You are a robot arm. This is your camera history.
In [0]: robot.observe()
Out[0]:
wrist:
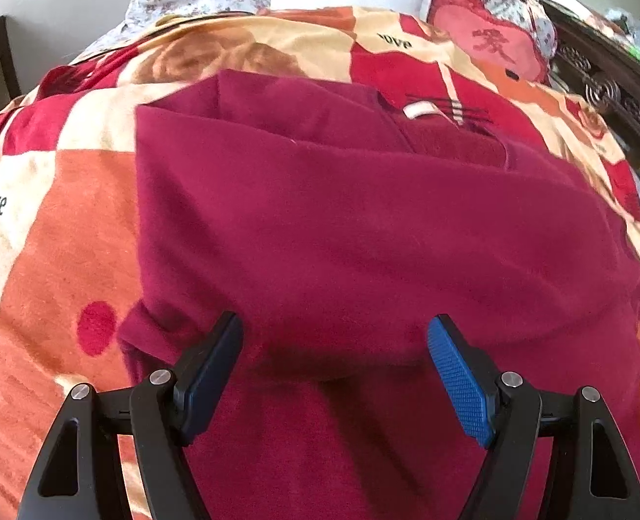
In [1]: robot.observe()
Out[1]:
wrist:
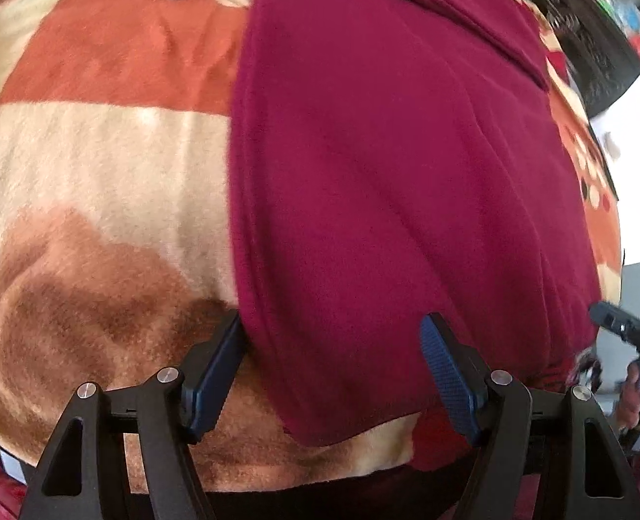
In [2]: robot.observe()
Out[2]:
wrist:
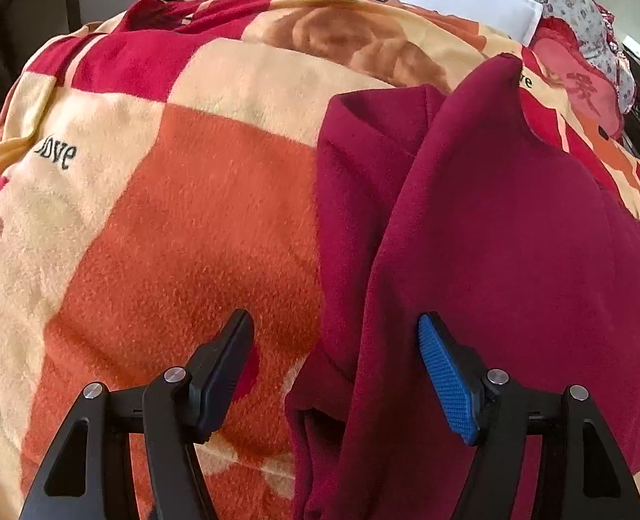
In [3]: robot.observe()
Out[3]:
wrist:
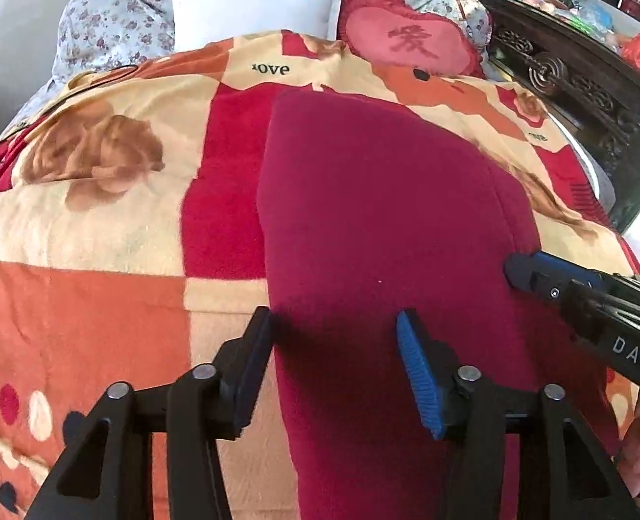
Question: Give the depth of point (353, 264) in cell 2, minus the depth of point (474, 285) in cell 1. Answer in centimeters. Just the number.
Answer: -2.9

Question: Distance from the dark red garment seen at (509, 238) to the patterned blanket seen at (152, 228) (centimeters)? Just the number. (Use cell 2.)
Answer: 18.4

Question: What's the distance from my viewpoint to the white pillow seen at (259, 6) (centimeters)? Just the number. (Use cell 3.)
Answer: 47.1

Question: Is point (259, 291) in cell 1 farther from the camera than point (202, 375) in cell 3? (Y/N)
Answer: Y.

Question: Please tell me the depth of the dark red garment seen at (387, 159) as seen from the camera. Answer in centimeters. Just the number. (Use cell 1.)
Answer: 14.5

